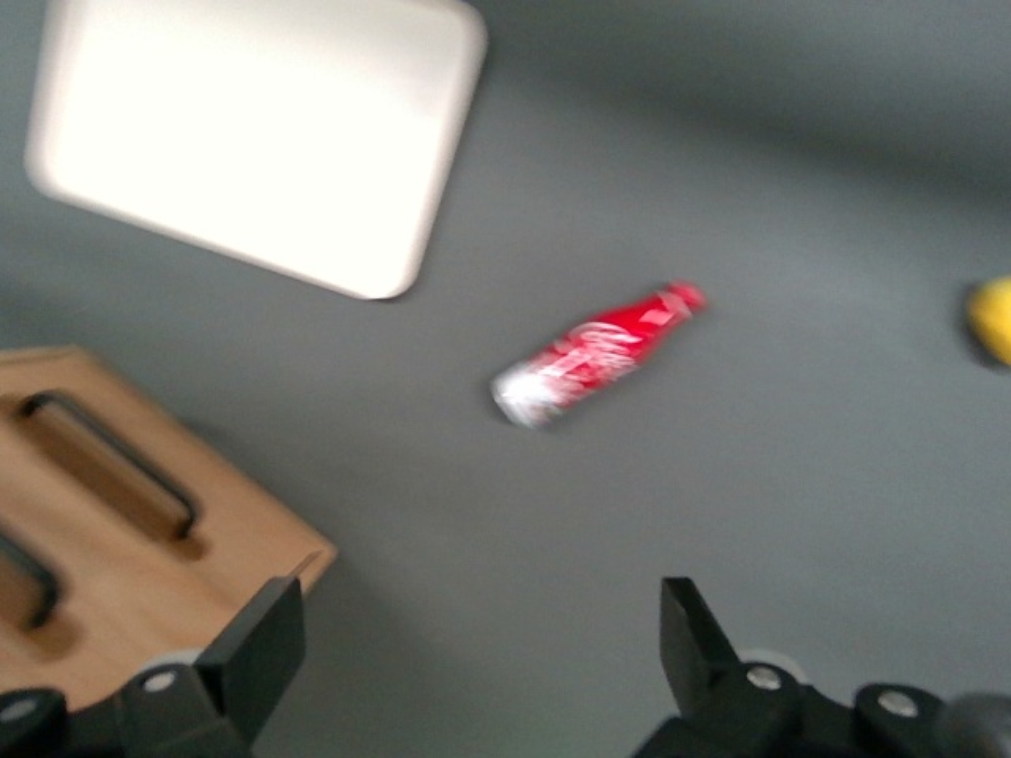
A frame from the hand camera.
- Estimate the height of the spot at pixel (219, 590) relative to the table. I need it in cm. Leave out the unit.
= 16.0
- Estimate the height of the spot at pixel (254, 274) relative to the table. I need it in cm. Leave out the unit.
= 0.0
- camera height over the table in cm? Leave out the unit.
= 56.3
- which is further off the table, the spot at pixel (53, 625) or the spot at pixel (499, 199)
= spot at pixel (53, 625)
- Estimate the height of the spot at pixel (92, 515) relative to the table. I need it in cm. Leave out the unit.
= 18.3
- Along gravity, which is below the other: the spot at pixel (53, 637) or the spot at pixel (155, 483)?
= spot at pixel (155, 483)
